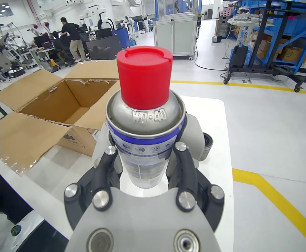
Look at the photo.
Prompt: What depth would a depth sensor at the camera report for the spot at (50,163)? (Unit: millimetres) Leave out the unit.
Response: 376

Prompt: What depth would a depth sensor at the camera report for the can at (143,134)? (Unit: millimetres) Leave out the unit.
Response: 74

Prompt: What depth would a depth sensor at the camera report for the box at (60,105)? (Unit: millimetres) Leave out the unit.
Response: 496

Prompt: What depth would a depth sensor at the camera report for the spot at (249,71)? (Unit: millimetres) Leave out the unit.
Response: 1595

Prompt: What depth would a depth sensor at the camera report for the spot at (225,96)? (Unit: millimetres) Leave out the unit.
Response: 1474

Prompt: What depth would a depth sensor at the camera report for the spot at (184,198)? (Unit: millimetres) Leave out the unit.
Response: 55

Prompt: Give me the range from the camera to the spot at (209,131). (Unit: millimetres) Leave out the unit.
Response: 381

